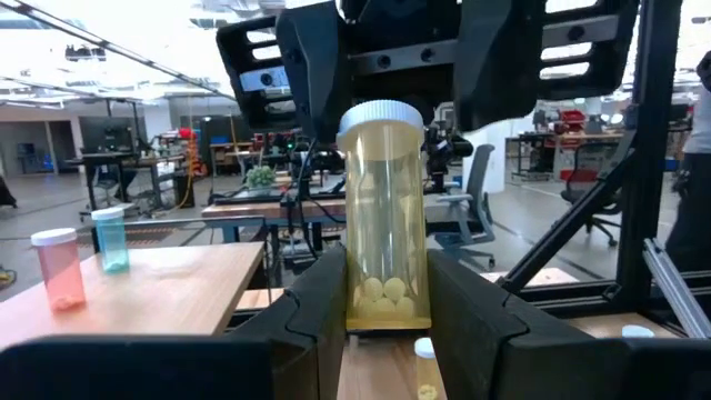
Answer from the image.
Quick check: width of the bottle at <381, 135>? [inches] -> Around 0.9 in
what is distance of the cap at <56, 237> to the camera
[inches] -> Around 10.5 in
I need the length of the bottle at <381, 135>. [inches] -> Around 2.8 in
